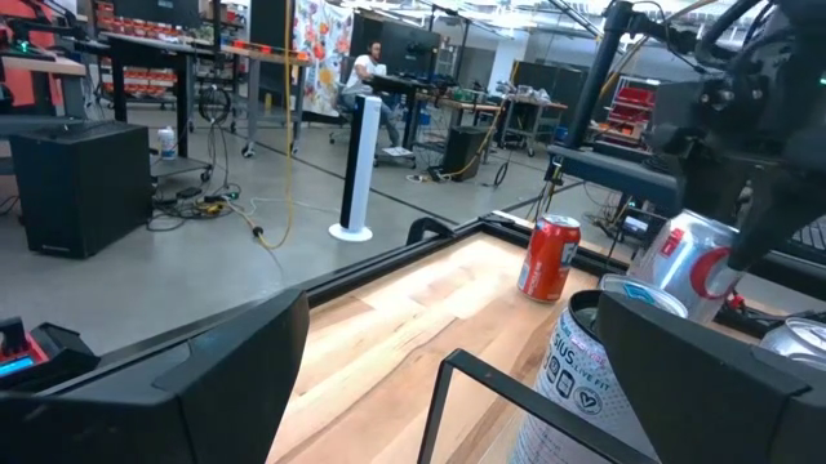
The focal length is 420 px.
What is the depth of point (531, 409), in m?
0.150
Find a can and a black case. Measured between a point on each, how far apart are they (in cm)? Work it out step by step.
Can: pixel (555, 237), depth ≈ 58.4 cm
Black case: pixel (81, 161), depth ≈ 176.4 cm
Gap in the image plane ≈ 165.5 cm
Depth gap = 176.4 - 58.4 = 118.0 cm
Straight-line distance = √(gap in the image plane² + depth gap²) = √(165.5² + 118.0²) = 203.3 cm
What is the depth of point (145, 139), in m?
2.206
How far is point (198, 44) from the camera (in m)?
2.990
